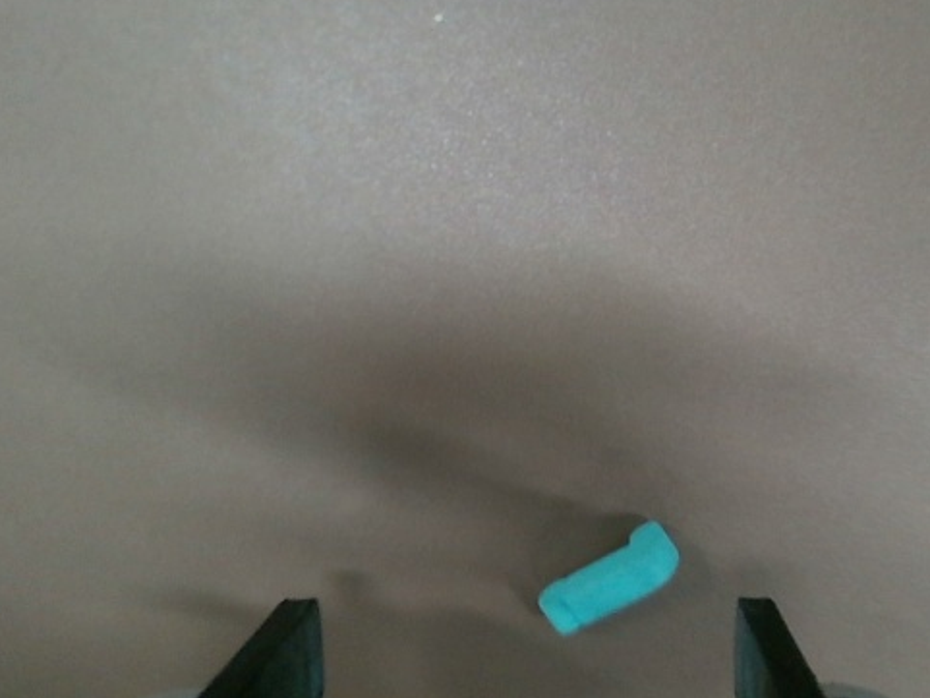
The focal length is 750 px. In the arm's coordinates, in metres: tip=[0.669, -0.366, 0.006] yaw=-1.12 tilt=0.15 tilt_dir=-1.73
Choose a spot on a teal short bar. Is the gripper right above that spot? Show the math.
Teal short bar: pixel (610, 581)
Spot straight below the gripper: (525, 589)
Offset right in the image: about 0.018 m
Offset up in the image: about 0.007 m
Image right, in the arm's axes = (cos(yaw), sin(yaw)) = (cos(-1.12), sin(-1.12)) = (0.436, -0.900)
Image up, in the arm's axes = (-sin(yaw), cos(yaw)) = (0.900, 0.436)
Move = offset right * image right + offset up * image up = 0.018 * (0.436, -0.900) + 0.007 * (0.900, 0.436) = (0.014, -0.013) m
Target = tip + move = (0.669, -0.366) + (0.014, -0.013) = (0.683, -0.379) m
Distance to move = sqrt(0.014^2 + (-0.013)^2) = 0.019 m
Lined up (within 0.02 m)? 0.019 < 0.02, so yes
